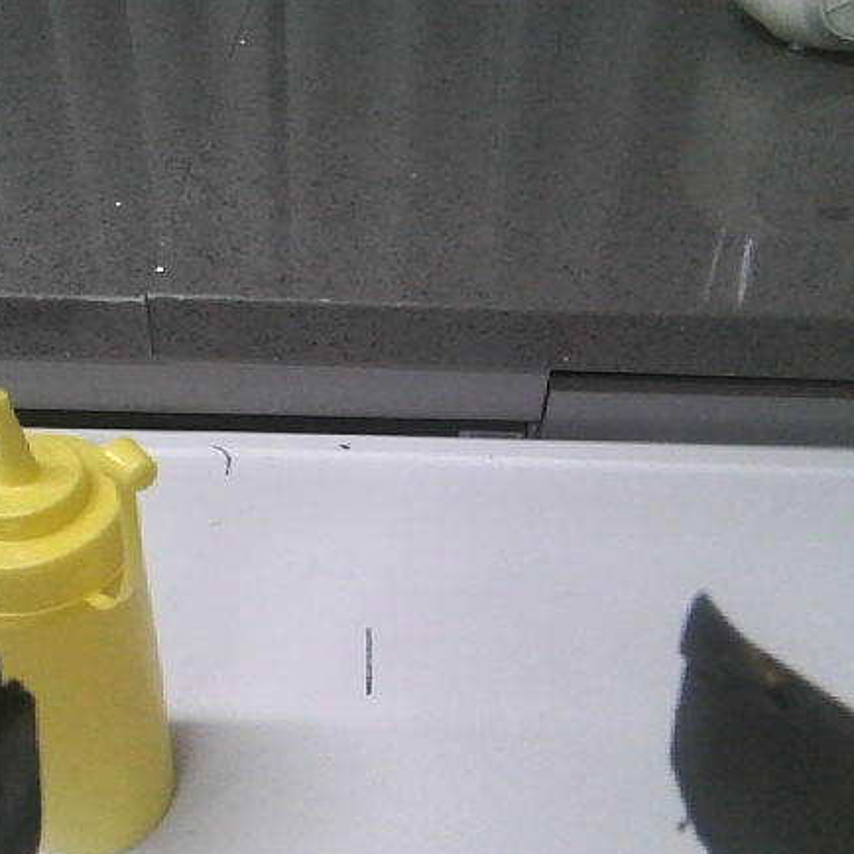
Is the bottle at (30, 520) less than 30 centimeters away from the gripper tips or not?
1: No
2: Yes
2: Yes
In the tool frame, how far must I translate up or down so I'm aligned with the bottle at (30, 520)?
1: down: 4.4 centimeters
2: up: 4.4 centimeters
1: down: 4.4 centimeters
